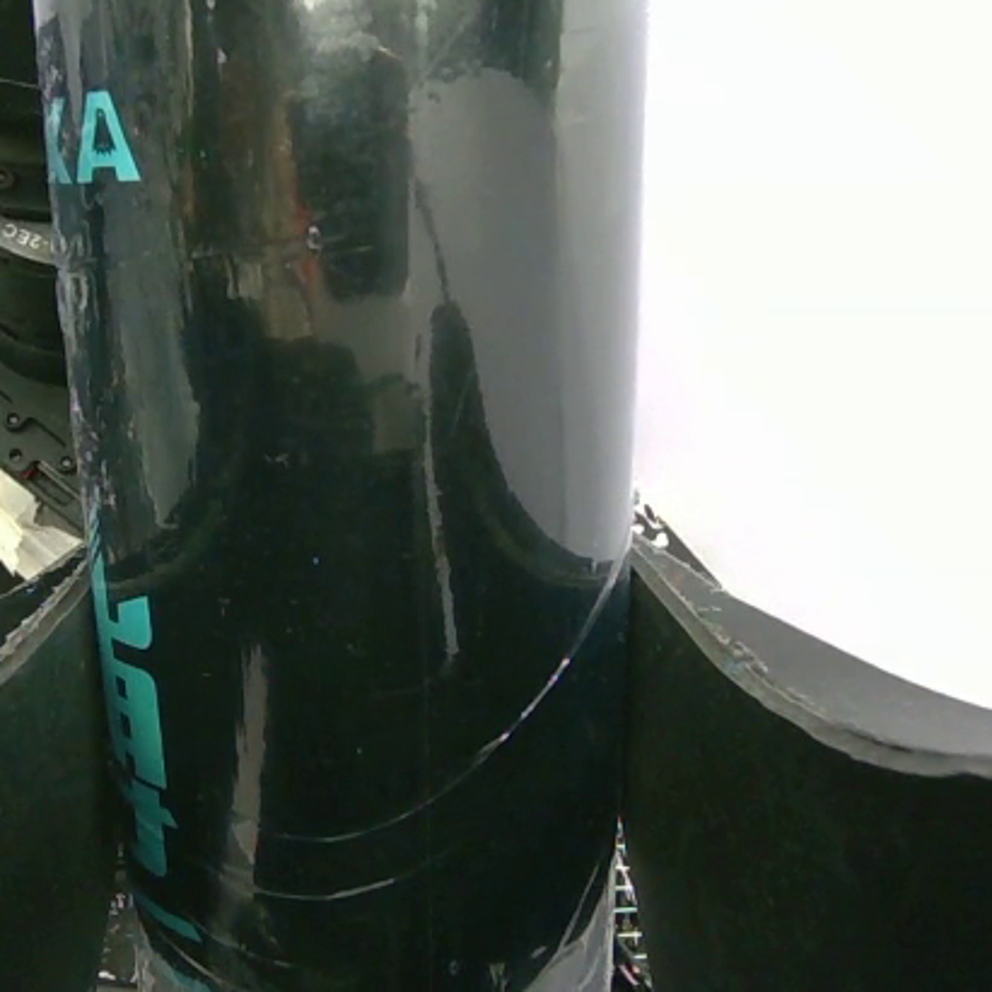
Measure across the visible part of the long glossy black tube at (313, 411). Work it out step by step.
True size ≈ 5.6 cm
Endpoints: (78, 411), (631, 411)
Apparent size = 631 - 78 = 553 px
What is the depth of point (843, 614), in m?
0.589
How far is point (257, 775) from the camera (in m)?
0.090
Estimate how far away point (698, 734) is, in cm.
6.8
